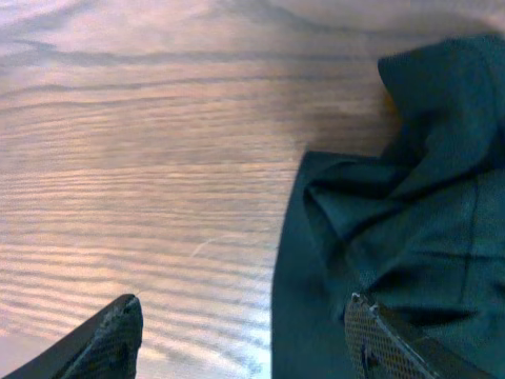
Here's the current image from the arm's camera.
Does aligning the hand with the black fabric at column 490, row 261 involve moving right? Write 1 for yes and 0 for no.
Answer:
1
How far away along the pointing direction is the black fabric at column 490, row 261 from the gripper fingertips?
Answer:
6.9 cm.
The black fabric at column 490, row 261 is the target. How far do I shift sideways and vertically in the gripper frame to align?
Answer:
12.6 cm right, 3.7 cm down.
